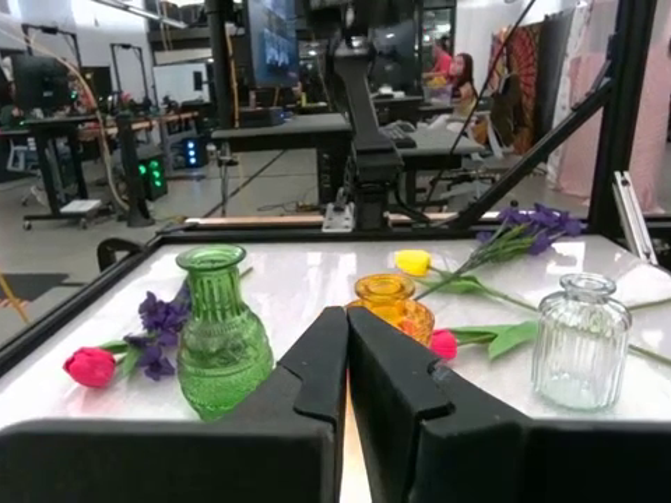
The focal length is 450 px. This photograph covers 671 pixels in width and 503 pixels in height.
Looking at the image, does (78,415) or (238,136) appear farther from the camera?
(238,136)

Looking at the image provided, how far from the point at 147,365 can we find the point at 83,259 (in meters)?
3.231

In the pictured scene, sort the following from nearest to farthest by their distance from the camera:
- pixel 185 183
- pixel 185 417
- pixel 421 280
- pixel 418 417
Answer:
1. pixel 418 417
2. pixel 185 417
3. pixel 421 280
4. pixel 185 183

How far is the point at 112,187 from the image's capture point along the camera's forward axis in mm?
4119

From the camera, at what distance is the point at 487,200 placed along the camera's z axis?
2.407 feet

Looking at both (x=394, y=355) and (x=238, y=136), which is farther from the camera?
(x=238, y=136)

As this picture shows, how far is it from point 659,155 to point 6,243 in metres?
5.162

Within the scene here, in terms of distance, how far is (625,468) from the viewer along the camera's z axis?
1.42 inches

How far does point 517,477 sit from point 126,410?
399 mm

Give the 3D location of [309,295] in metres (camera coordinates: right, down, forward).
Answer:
(-0.033, 0.056, 0.571)

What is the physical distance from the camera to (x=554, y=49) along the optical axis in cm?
474.5

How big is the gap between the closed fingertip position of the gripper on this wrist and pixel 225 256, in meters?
0.225

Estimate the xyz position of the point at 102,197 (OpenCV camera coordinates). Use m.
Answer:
(-2.315, -0.536, 4.346)

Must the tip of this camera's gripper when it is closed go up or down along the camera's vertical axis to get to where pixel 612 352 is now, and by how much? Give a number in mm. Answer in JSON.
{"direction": "down", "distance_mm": 52}

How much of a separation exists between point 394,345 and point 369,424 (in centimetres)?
1.7

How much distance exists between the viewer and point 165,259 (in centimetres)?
71.4

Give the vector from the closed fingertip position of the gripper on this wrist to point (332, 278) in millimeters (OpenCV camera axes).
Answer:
(-8, 17, 513)

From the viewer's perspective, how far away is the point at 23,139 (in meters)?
4.487

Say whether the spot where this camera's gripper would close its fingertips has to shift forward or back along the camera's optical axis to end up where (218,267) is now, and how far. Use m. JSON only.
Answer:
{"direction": "forward", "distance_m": 0.194}

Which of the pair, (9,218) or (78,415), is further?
(9,218)

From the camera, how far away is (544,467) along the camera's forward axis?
3.6 centimetres

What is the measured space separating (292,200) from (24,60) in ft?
8.295

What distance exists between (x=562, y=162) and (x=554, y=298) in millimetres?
4472

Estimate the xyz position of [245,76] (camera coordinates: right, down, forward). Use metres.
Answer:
(-0.270, -0.523, 1.336)

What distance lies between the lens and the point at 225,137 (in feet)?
4.364

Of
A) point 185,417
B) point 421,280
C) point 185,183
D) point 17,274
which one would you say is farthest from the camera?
point 185,183

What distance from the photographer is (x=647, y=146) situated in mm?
3505
